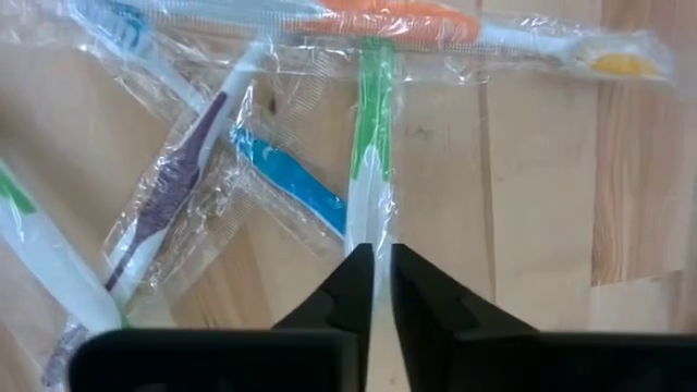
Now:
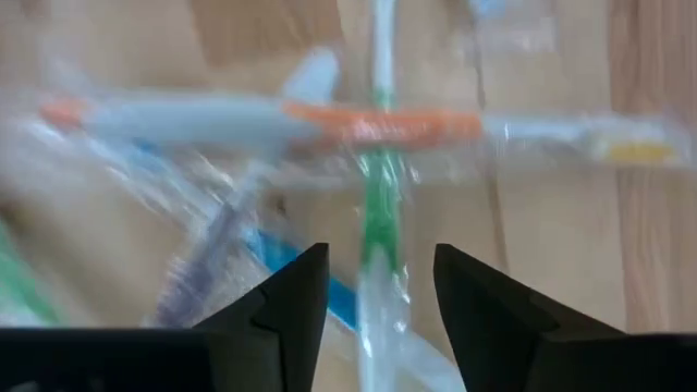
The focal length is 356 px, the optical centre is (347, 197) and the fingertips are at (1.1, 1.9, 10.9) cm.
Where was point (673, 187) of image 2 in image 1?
[648, 108]
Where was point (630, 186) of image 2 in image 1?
[609, 105]
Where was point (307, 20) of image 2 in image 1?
out of view
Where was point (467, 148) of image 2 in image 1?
[463, 49]
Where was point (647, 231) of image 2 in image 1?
[619, 151]
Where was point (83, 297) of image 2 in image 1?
[58, 193]
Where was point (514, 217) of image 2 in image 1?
[500, 125]
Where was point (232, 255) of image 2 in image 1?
[220, 153]
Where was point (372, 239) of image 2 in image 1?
[364, 145]
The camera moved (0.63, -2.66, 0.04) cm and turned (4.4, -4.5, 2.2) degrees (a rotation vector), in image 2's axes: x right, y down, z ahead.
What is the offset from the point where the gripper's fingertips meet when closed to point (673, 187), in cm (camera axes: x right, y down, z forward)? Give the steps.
Same point in image 1: (648, 108)
Lens distortion: small
Without the rotation = (648, 108) rotated by (-4.4, 4.5, -2.2) degrees = (690, 119)
Disparity in y = 119 - 187 = -68 px
Pixels from centre = 119 - 197 = -78 px
Depth = (focal length × move down - pixels from centre × move ahead) / disparity = (356 × (-2.66) - (-78) × 0.04) / (-68) = (-946.96 - (-3.12)) / (-68) = -943.84 / (-68) = 13.9 cm
Right of the camera ≈ 12.9 cm
Down from the camera ≈ -0.4 cm
Offset = (right, down, depth) - fingertips = (12.9, -0.4, 13.9) - (1.1, 1.9, 10.9) = (11.8, -2.3, 3.0) cm
Between the fingers? no
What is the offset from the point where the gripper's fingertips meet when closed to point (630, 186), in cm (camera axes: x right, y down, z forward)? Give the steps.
Same point in image 1: (609, 105)
Lens distortion: small
Without the rotation = (609, 105) rotated by (-4.4, 4.5, -2.2) degrees = (646, 118)
Disparity in y = 118 - 186 = -68 px
Pixels from centre = 118 - 197 = -79 px
Depth = (focal length × move down - pixels from centre × move ahead) / disparity = (356 × (-2.66) - (-79) × 0.04) / (-68) = (-946.96 - (-3.16)) / (-68) = -943.8 / (-68) = 13.9 cm
Right of the camera ≈ 11.2 cm
Down from the camera ≈ -0.4 cm
Offset = (right, down, depth) - fingertips = (11.2, -0.4, 13.9) - (1.1, 1.9, 10.9) = (10.1, -2.3, 3.0) cm
Between the fingers? no
